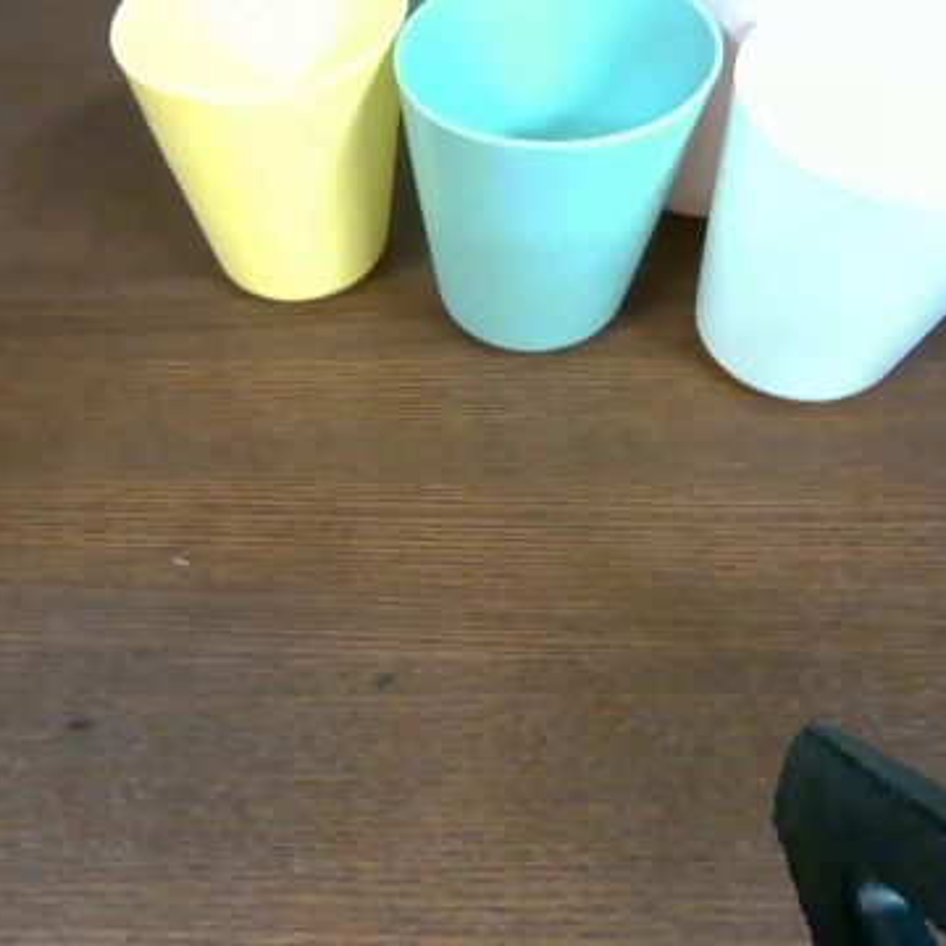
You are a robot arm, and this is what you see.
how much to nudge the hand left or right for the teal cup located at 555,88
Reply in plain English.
For the teal cup located at 555,88: 5.0 cm to the right.
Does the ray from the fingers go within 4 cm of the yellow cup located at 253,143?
No
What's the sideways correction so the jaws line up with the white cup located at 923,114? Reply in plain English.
12.5 cm to the right to line up with the white cup located at 923,114.
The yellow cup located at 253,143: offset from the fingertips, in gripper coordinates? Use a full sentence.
Move the gripper 3.3 cm to the left, 5.3 cm up and 16.1 cm forward.
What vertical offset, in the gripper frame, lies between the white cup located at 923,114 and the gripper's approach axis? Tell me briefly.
Looks like 6.1 cm up.
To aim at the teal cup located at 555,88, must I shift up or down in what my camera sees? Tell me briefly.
Camera frame says up.
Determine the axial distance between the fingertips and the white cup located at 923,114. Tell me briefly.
14.1 cm or so.
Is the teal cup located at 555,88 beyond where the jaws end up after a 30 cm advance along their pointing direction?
No
